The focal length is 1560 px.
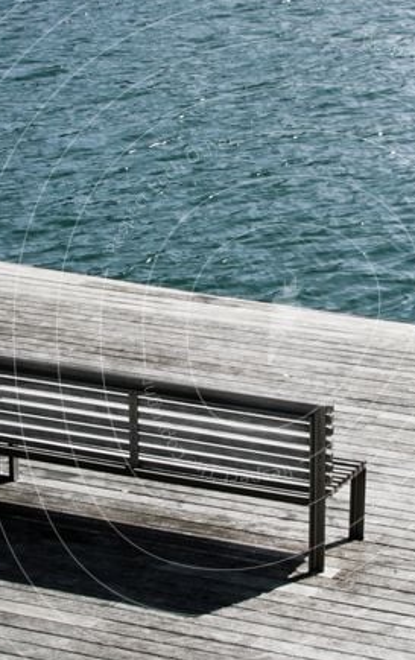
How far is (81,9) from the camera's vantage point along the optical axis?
2838cm

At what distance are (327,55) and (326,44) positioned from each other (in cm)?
60

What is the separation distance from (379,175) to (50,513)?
1356 cm

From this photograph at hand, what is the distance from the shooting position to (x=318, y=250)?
765 inches

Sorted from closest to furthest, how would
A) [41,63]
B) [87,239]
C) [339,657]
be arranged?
[339,657], [87,239], [41,63]

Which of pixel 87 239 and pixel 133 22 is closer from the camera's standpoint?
pixel 87 239

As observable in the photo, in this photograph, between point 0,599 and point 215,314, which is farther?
point 215,314

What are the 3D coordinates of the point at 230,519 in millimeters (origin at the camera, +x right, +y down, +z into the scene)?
(135, 1122, 9233)

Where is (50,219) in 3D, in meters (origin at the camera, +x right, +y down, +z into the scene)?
(-2.09, -1.47, 21.02)

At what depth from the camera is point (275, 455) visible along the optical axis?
28.1 ft

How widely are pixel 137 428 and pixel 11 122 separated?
52.5 ft

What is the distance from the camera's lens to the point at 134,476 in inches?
350

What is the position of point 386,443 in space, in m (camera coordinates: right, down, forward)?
(1.18, 0.75, 10.25)

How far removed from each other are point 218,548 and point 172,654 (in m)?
1.15

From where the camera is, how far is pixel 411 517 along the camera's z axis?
9212 mm

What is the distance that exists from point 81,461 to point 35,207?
1268 cm

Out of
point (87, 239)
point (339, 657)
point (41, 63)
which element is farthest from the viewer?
point (41, 63)

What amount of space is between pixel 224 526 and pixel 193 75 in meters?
16.9

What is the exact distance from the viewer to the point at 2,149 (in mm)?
23219

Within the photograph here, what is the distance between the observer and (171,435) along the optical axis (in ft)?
28.8

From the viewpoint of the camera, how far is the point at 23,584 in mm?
8477

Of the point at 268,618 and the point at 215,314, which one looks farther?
the point at 215,314

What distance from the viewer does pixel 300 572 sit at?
859cm
